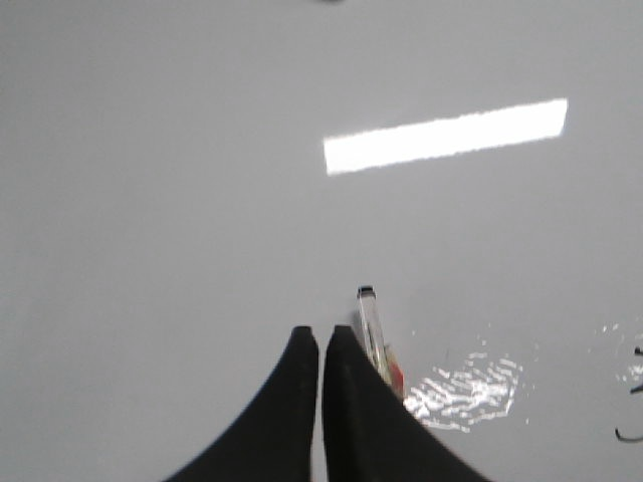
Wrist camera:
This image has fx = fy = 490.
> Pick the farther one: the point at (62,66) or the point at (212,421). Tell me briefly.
The point at (62,66), by depth.
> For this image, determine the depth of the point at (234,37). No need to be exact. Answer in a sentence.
That's 563 millimeters.
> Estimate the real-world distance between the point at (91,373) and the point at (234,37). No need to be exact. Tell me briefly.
Straight line: 376 millimeters.
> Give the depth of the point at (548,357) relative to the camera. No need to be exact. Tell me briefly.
424 millimeters, roughly.
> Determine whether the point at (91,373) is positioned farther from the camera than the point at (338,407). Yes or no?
Yes.
